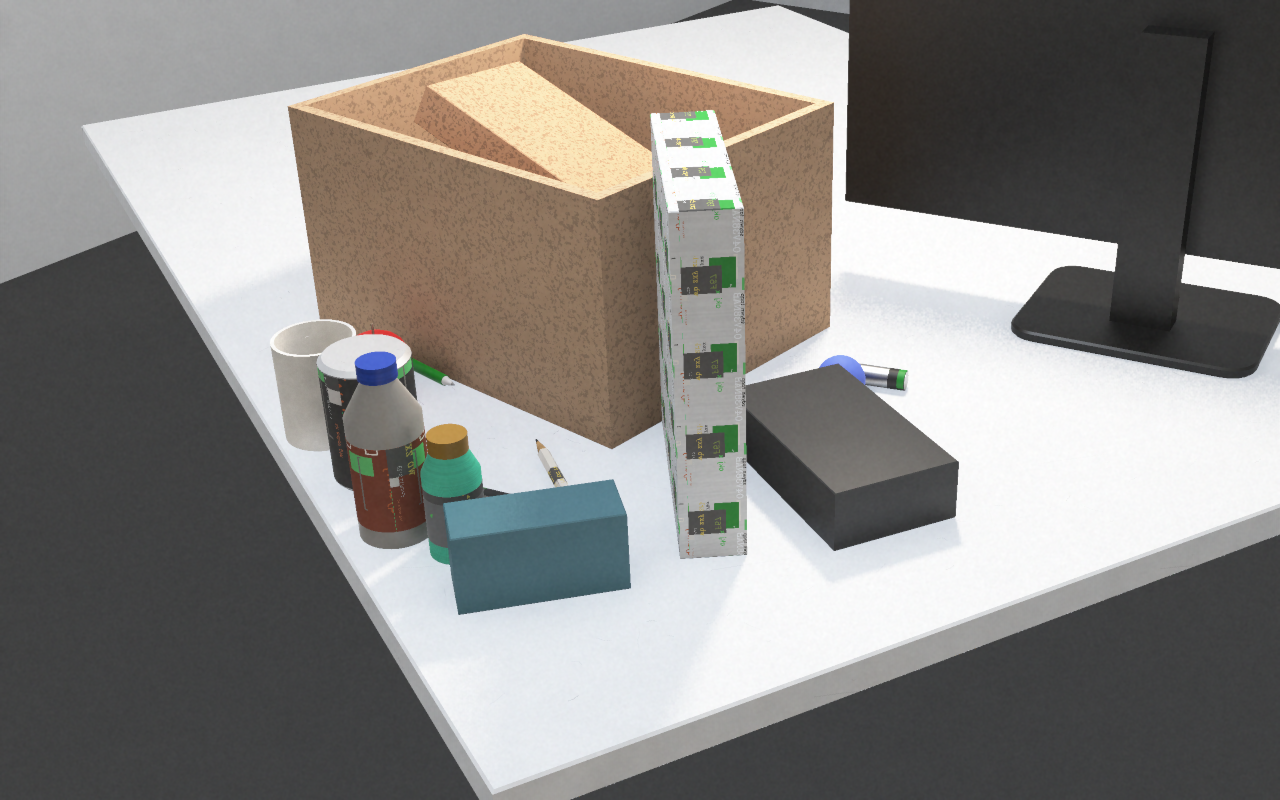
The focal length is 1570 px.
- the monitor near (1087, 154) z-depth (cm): 142
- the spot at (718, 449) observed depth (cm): 111
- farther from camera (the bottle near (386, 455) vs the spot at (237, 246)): spot at (237, 246)
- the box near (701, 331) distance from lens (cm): 107
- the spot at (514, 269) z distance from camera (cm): 130
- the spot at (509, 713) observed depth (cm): 101
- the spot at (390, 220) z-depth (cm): 140
